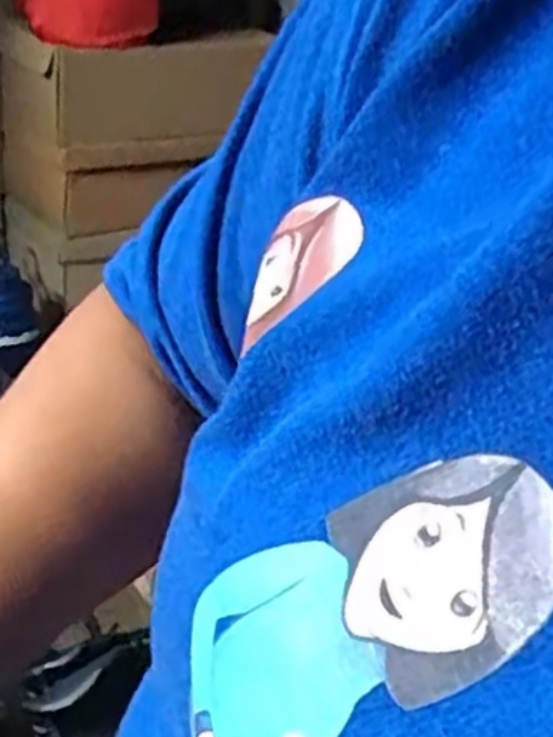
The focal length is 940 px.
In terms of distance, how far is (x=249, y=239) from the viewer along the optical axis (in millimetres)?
284

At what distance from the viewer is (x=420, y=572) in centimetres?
17.5

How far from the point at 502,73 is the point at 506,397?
0.066 metres

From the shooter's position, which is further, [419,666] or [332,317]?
[332,317]

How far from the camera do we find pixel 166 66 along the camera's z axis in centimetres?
111.5

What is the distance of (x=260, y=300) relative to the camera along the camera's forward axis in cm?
22.6

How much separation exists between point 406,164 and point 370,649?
105 mm

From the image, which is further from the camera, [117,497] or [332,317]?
[117,497]

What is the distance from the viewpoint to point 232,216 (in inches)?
11.37

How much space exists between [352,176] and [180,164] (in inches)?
38.33

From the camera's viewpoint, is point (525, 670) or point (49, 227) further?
point (49, 227)

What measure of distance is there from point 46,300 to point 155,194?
184 millimetres

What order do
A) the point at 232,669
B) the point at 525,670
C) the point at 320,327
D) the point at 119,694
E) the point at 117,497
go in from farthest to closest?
1. the point at 119,694
2. the point at 117,497
3. the point at 320,327
4. the point at 232,669
5. the point at 525,670

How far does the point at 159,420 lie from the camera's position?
338mm

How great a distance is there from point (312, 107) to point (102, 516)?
0.517 feet

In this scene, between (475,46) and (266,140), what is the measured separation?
0.083 metres

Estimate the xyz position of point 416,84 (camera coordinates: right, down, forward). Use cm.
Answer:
(2.8, -5.8, 20.8)

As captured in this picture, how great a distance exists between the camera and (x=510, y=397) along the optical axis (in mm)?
182

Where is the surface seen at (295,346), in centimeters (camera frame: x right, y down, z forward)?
(0.4, -0.4, 21.0)

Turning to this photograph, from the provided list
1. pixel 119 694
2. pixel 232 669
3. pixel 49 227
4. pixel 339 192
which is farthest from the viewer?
pixel 49 227

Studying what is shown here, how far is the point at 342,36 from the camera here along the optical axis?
236 mm

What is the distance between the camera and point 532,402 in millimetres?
179

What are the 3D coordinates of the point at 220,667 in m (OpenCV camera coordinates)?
(-0.011, 0.062, 0.189)
